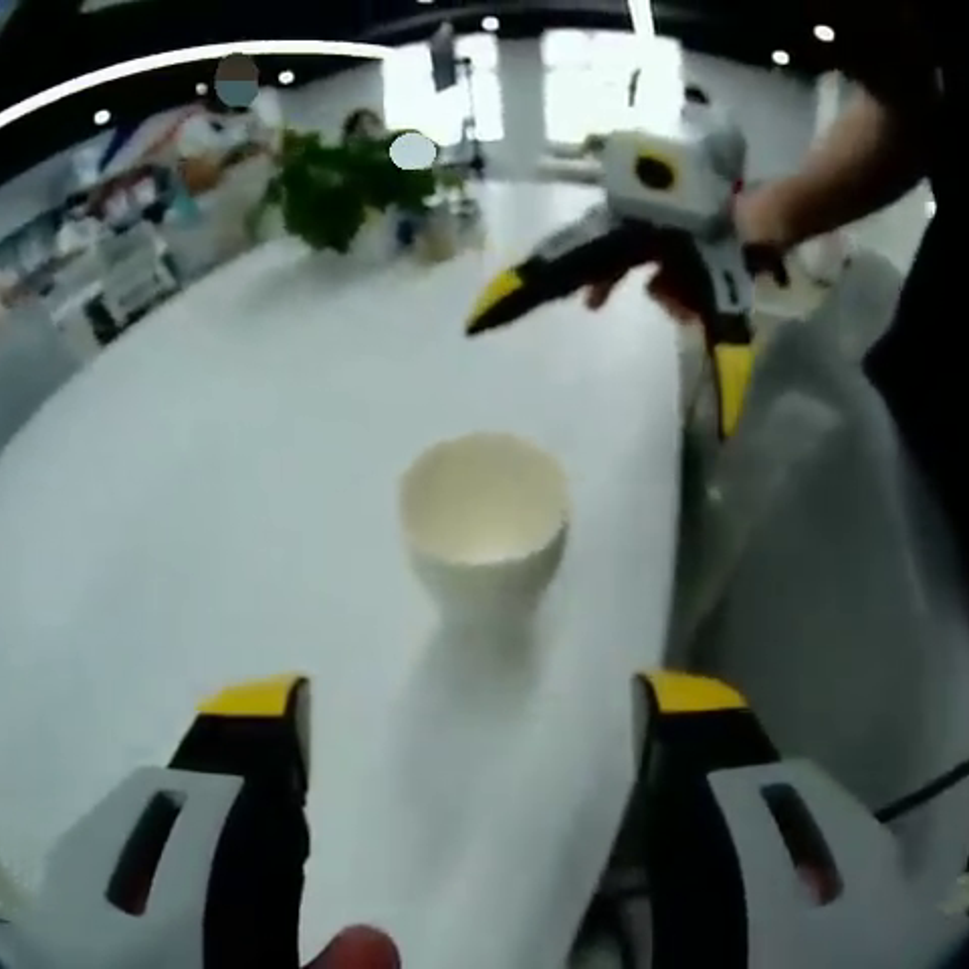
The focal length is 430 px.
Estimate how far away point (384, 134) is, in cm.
55.5
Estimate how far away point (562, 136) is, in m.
3.571
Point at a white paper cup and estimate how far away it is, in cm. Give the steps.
Position in the image: (485, 495)
Endpoints: (484, 433), (484, 618)
Apparent size = 618 - 433 = 185 px
Actual size ≈ 8.5 cm
Depth = focal length * actual size / apparent size = 430 * 8.5 / 185 = 19.8 cm
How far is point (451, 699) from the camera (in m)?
0.230
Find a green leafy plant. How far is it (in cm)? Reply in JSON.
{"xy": [328, 186], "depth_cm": 53.6}
